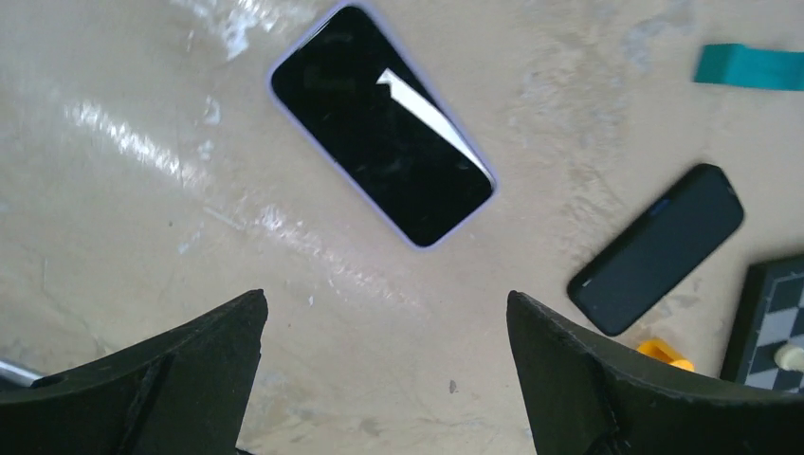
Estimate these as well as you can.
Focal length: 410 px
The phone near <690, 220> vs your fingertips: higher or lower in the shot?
Higher
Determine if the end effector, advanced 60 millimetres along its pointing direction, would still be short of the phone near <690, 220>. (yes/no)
Yes
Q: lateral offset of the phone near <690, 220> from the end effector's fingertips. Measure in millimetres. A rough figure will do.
232 millimetres right
